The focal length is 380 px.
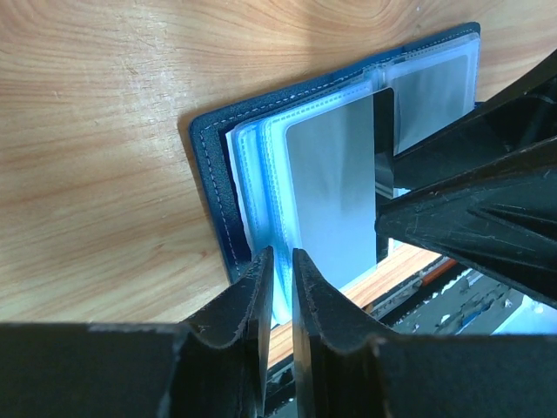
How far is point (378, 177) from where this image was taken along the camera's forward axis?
0.547ft

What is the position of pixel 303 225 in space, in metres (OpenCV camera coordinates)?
(0.010, 0.007, 0.150)

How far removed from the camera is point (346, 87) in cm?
14.2

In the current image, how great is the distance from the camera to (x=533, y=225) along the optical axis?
123 millimetres

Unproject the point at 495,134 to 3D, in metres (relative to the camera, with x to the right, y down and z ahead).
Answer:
(0.087, -0.030, 0.148)

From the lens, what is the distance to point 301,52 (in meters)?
0.135

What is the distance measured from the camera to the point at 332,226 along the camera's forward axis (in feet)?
0.527

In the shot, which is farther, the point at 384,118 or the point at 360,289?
the point at 360,289

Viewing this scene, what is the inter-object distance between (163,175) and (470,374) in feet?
0.350

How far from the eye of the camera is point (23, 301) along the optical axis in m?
0.109

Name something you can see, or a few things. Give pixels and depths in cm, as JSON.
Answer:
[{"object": "dark blue-black cover", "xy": [210, 174], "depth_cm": 12.7}]

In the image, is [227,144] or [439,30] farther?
[439,30]

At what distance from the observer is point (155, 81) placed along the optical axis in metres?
0.109

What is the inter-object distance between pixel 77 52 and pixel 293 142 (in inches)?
2.76

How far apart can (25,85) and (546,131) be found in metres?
0.173

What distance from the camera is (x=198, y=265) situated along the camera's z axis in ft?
0.462

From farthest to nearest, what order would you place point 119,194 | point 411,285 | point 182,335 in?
point 411,285
point 119,194
point 182,335

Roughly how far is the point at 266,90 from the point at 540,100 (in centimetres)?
10.1
